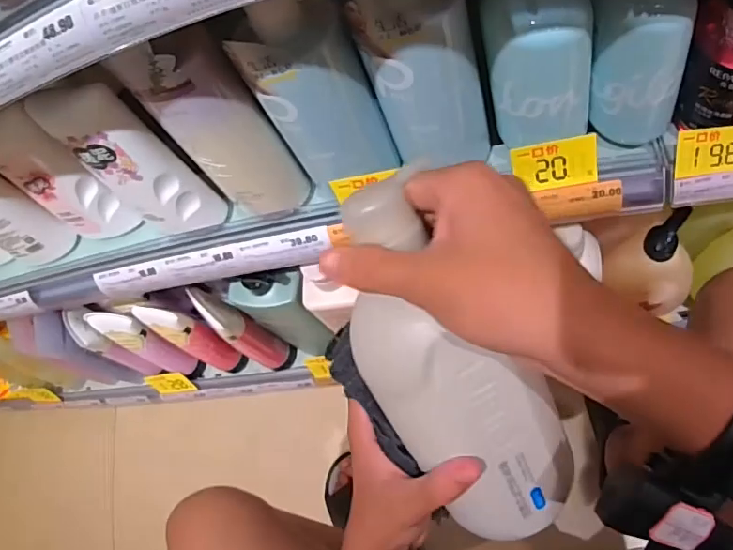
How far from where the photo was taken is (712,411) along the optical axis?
0.19 metres

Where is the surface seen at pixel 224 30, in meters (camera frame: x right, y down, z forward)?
(-0.098, -0.166, 0.360)

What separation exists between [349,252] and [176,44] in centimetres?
19.1

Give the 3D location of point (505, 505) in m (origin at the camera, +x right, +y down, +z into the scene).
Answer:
(0.077, 0.130, 0.302)

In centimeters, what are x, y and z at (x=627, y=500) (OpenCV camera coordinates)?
(11.4, 9.9, 22.2)

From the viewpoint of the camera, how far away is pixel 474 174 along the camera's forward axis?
0.24 metres

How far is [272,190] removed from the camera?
478 millimetres

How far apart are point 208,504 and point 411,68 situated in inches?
14.06

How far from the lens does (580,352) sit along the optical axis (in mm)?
200

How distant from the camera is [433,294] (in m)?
0.23

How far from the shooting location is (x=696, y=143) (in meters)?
0.41

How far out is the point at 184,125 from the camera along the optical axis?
401 mm

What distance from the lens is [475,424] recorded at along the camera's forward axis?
0.27 metres

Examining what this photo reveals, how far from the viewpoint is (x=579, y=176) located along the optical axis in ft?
1.48
